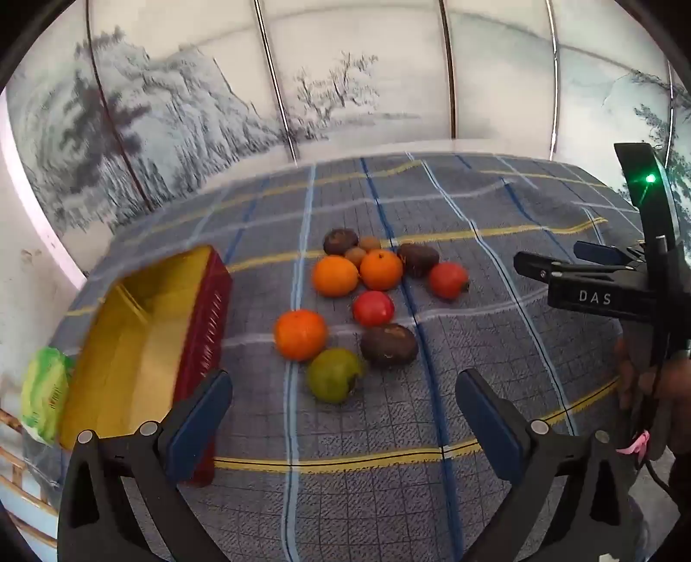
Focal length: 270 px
[request] distance from the largest @ column 389, row 351 to the ink-landscape wall panel @ column 173, row 130? Answer in m. Just the number.
[reply] 0.791
[request] distance from the red box @ column 203, row 329 to the point at column 471, row 202? Answer in m. Just the number.
[reply] 0.378
[request] distance from the blue-grey plaid cloth @ column 475, row 346 to the point at column 266, row 376? Answer in m. Just the number.
[reply] 0.174
[request] distance from the point at column 388, row 502 to the point at column 229, row 206? Answer in m. Just the number.
[reply] 0.514
[request] distance from the point at column 564, row 266 to the point at column 182, row 397? Answer in m. Just the number.
[reply] 0.285
[request] From where this photo was taken, how far away is the point at column 302, row 338? Answer in m. Just the number.
[reply] 0.193
[request] How far from the camera would you say the ink-landscape wall panel @ column 173, row 130 is? Answer in m. Just the number.
[reply] 0.526
